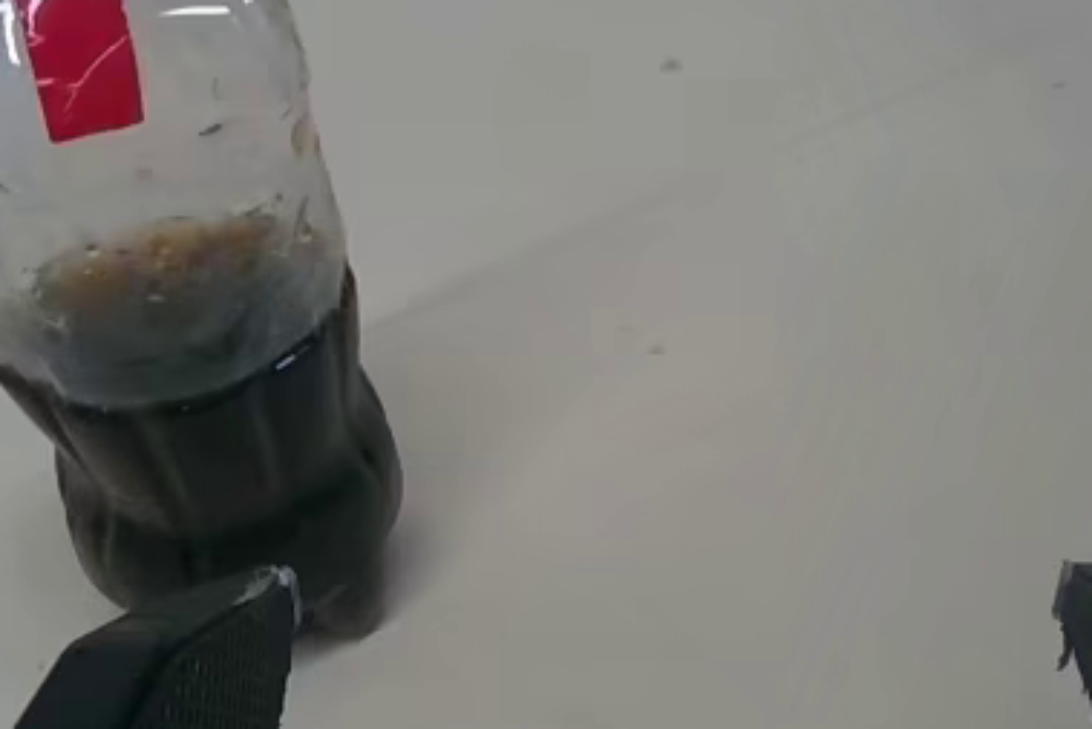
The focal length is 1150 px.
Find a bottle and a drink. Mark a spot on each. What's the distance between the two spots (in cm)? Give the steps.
Bottle: pixel (102, 148), depth ≈ 15.0 cm
Drink: pixel (208, 462), depth ≈ 18.0 cm
Gap across the image ≈ 4.1 cm
Depth gap = 18.0 - 15.0 = 3.0 cm
Distance = sqrt(gap across the image^2 + depth gap^2) = sqrt(4.1^2 + 3.0^2) = 5.1 cm
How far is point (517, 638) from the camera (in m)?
0.211
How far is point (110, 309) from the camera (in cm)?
16.1
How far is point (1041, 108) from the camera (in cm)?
36.1
